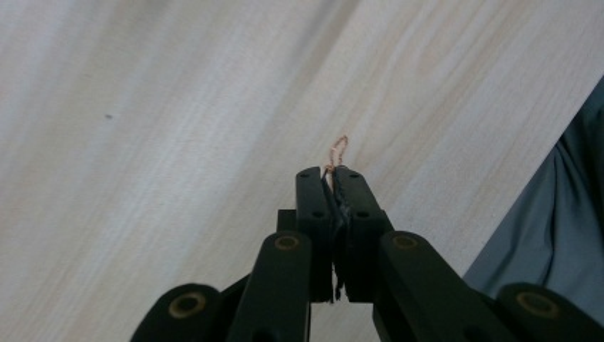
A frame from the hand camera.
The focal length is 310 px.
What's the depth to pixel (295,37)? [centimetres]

12.9

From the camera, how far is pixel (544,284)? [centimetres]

17.9

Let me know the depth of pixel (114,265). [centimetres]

13.5

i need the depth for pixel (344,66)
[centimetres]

13.0

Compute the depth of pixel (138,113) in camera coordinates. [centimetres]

13.0

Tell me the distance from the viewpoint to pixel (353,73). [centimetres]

13.0

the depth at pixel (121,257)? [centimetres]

13.5

